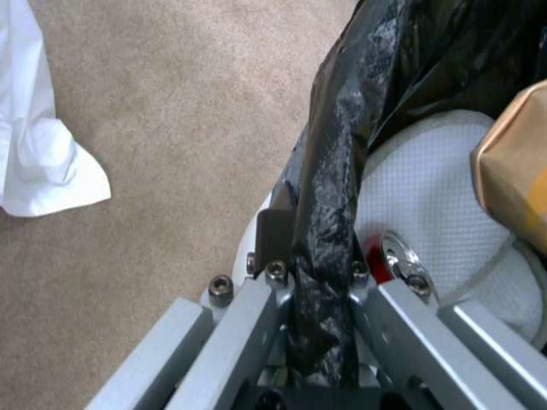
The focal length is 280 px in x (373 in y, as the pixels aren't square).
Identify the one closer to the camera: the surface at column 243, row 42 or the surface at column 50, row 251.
The surface at column 50, row 251
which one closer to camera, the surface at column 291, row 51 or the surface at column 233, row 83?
The surface at column 233, row 83
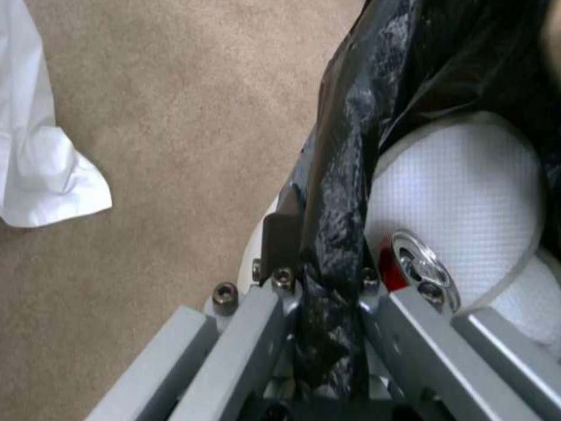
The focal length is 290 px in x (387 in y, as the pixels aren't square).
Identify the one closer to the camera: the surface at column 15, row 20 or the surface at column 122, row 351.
The surface at column 15, row 20
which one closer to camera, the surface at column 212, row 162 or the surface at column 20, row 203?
The surface at column 20, row 203
